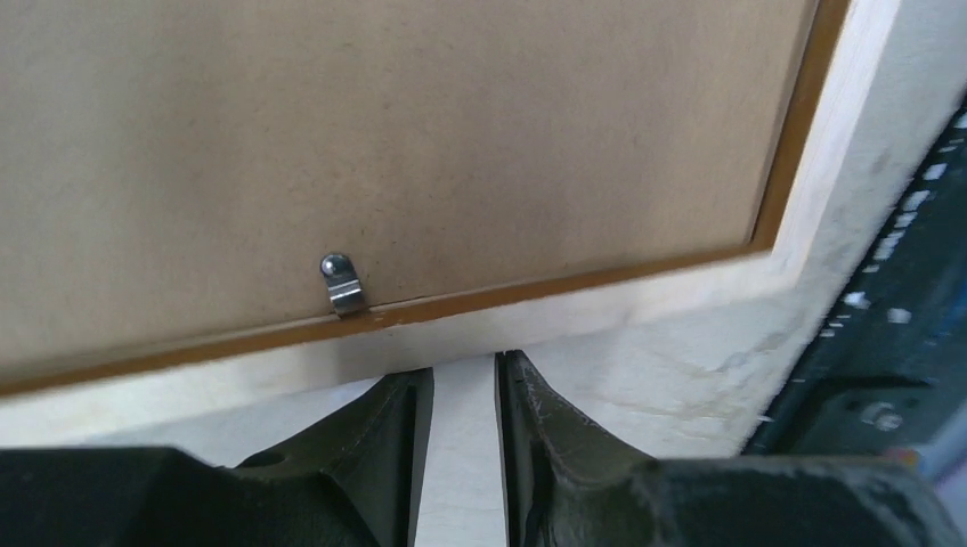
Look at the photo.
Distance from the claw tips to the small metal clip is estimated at 1.6 inches.
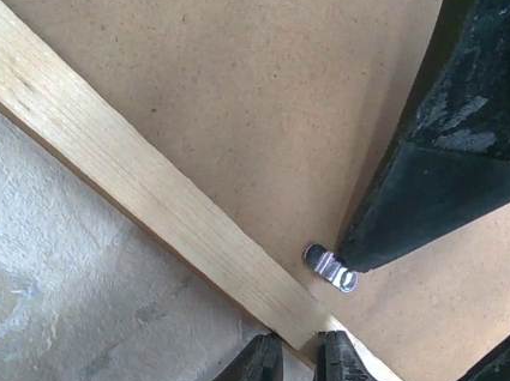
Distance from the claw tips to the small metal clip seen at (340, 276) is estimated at 1.0 inches.
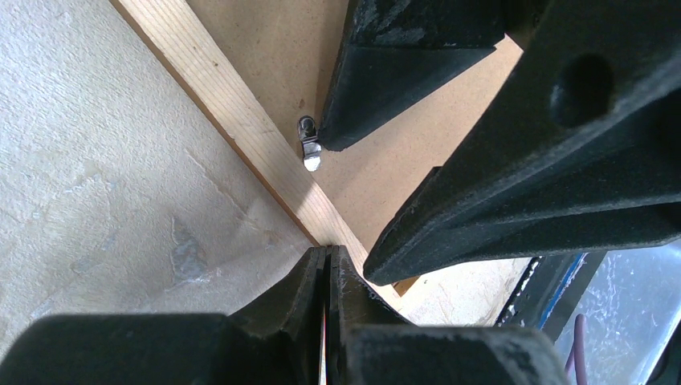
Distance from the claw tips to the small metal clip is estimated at 2.2 inches.
